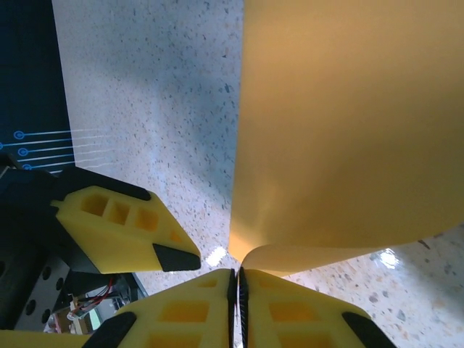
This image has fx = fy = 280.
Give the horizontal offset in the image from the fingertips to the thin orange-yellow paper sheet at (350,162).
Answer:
right by 1.5 inches
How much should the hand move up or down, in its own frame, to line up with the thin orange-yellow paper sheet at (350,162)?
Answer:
up by 1.3 inches
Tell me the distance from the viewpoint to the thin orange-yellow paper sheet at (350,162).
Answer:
around 3.8 inches
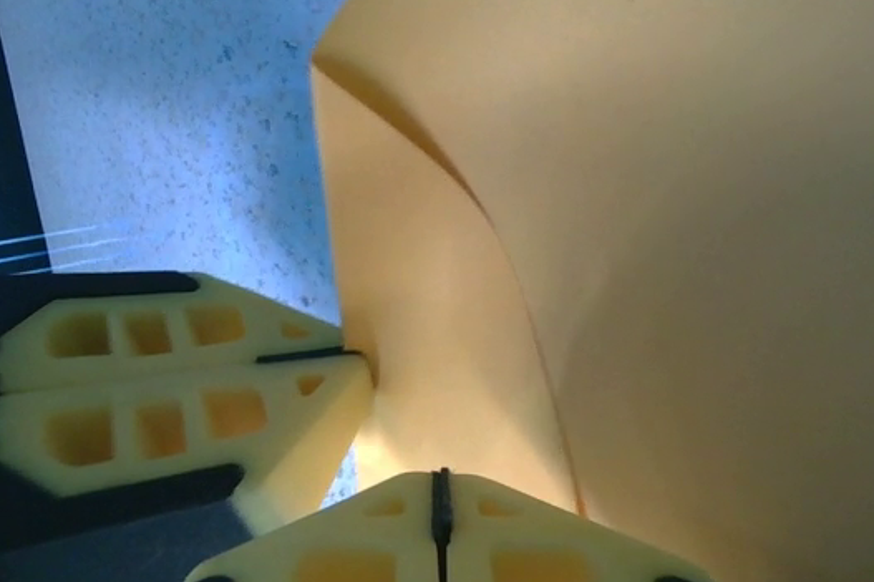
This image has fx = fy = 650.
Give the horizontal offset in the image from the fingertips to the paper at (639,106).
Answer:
right by 1.0 inches
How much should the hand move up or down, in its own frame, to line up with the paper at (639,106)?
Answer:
up by 2.1 inches
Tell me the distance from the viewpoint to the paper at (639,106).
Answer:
around 3.3 inches
